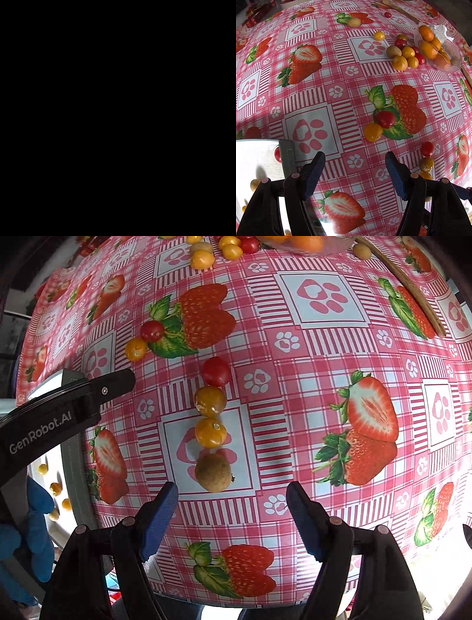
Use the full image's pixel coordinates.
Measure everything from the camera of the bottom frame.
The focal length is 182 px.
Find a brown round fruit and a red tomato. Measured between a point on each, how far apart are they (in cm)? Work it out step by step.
Brown round fruit: pixel (214, 472), depth ~ 11.6 cm
Red tomato: pixel (216, 371), depth ~ 11.6 cm
Gap across the image ~ 6.7 cm
Depth gap = 11.6 - 11.6 = 0.0 cm
Straight-line distance = sqrt(gap across the image**2 + depth gap**2) = sqrt(6.7**2 + 0.0**2) = 6.7 cm
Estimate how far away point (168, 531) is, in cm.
15.2
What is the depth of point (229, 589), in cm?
14.3
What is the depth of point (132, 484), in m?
0.157
